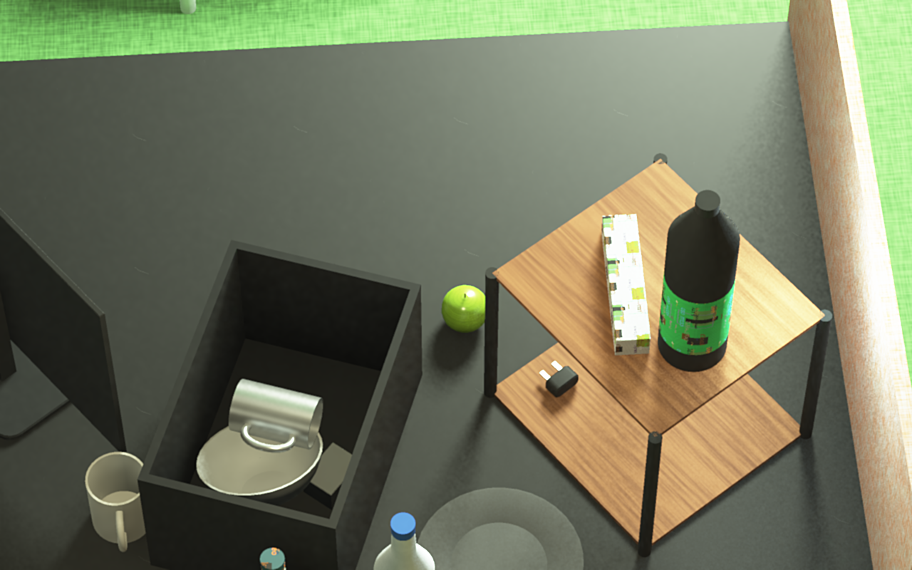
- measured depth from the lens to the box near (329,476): 436 centimeters
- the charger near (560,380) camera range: 446 centimeters
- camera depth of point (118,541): 428 centimeters
